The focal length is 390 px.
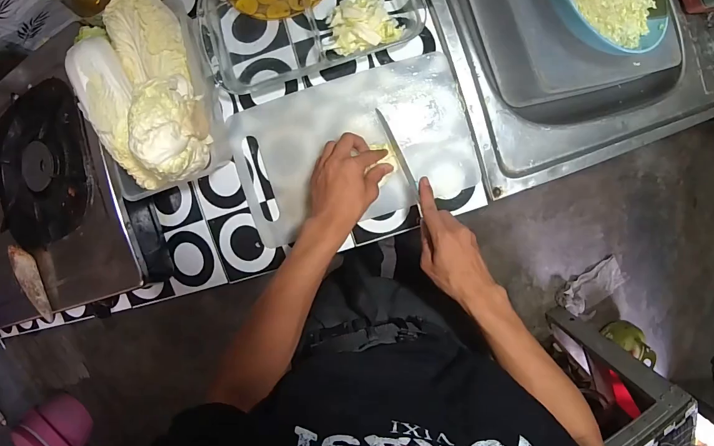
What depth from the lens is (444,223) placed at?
45.2 cm

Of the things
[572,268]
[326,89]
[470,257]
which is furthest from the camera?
[572,268]

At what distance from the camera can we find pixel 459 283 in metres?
0.42

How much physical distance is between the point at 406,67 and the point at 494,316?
0.34 m

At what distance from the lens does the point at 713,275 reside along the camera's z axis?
1.31 m

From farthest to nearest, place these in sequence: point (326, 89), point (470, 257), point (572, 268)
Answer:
point (572, 268) → point (326, 89) → point (470, 257)

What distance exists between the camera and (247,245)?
54.7cm

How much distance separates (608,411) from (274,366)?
1.19 meters

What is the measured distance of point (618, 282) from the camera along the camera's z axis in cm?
140.5

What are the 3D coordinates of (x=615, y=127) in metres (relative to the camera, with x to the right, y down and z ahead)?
(0.413, -0.146, 0.501)

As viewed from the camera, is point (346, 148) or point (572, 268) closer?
point (346, 148)

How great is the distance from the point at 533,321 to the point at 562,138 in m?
1.15

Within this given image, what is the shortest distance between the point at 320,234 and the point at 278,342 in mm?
131

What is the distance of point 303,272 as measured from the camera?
0.41 m

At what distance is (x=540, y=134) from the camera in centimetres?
51.0

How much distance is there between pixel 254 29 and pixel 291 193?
0.24 m

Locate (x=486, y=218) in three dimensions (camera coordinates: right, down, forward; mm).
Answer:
(480, -11, 1376)

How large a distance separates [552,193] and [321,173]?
3.905 feet

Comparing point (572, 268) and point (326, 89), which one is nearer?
point (326, 89)

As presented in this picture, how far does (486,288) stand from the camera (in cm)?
42.3

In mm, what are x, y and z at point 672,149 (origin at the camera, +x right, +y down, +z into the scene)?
(1406, -300, 1272)

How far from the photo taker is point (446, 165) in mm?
520
